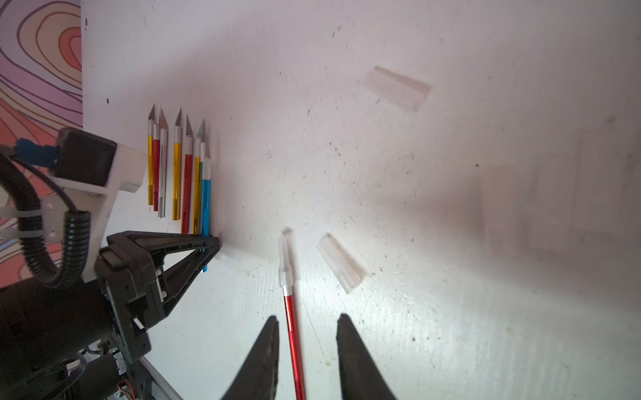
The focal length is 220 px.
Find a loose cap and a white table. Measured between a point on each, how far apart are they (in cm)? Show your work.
Loose cap: at (342, 263), depth ≈ 17.2 cm
White table: at (433, 215), depth ≈ 14.0 cm
Gap in the image plane ≈ 6.4 cm
Depth gap = 17.2 − 14.0 = 3.2 cm
Total distance = √(gap in the image plane² + depth gap²) = √(6.4² + 3.2²) = 7.2 cm
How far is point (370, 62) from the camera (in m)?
0.16
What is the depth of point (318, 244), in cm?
18.4
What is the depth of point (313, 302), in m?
0.19
